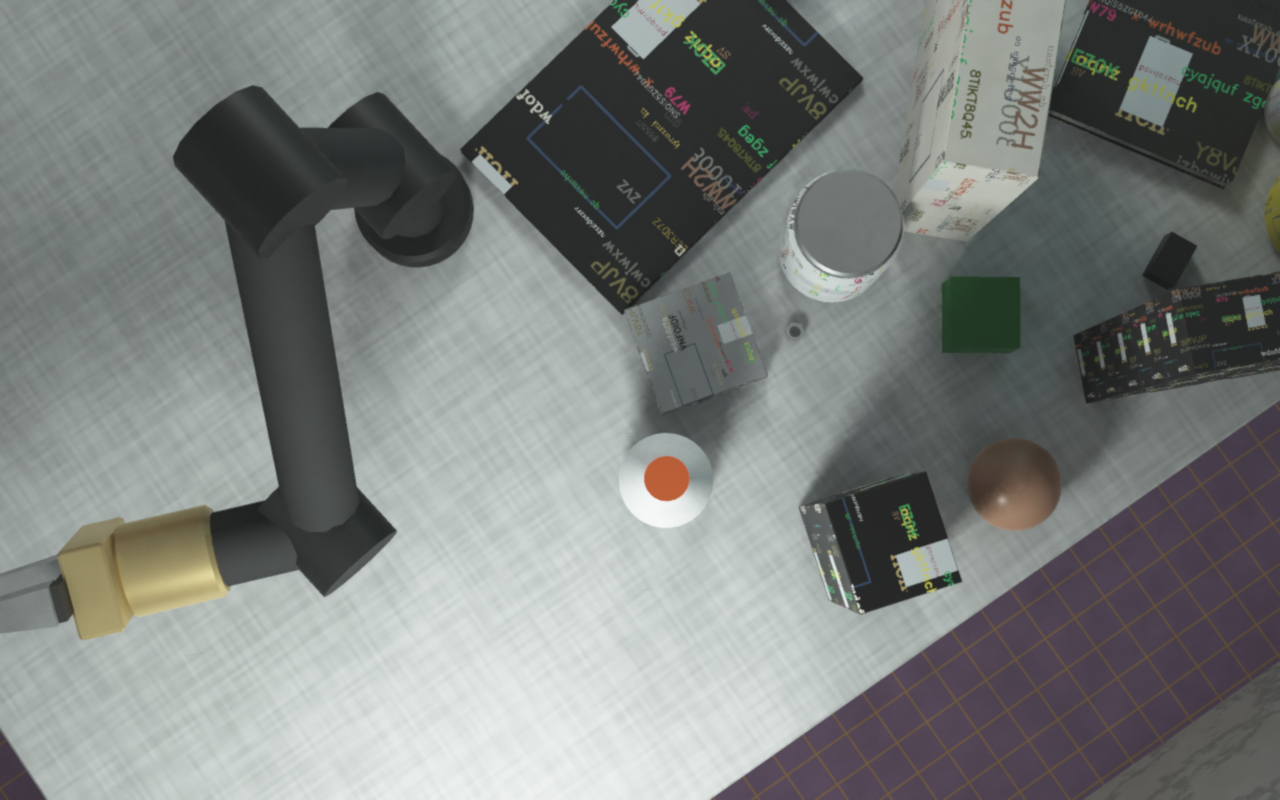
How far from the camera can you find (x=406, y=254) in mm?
1360

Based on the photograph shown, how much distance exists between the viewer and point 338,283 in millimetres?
1394

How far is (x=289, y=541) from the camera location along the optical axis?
121.4 cm

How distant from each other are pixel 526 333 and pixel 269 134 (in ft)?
1.340

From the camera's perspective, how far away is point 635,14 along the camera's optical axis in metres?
1.395

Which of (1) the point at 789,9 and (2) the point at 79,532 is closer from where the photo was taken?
(2) the point at 79,532

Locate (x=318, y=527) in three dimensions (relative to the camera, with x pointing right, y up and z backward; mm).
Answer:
(-206, -82, -1206)

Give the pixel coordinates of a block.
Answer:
(981, 315)

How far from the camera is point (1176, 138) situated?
1380 millimetres

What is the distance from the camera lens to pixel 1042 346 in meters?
1.388

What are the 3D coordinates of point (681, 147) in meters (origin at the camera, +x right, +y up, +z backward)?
(0.031, 0.186, -1.389)

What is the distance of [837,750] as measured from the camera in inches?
81.80

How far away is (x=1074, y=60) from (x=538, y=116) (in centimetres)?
39.6

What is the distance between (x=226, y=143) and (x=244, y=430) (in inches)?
16.55

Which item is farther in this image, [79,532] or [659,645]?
[659,645]

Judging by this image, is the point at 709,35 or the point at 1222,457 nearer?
the point at 709,35

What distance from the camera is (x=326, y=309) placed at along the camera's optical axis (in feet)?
3.623

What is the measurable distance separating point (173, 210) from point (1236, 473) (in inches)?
49.03
